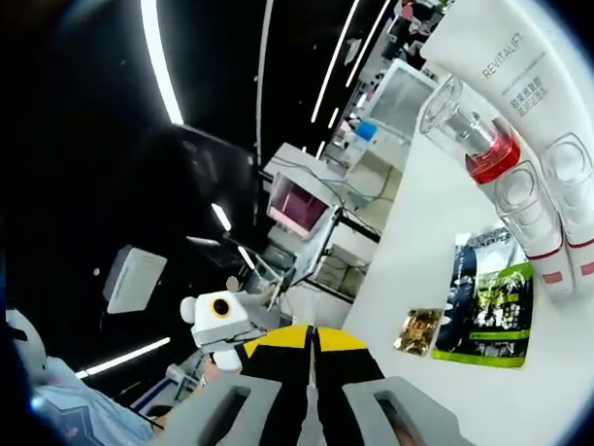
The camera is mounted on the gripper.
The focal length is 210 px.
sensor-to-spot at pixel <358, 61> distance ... 12 ft.
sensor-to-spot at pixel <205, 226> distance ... 11 ft.
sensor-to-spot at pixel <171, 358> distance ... 10 ft.
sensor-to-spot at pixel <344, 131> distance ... 15 ft.
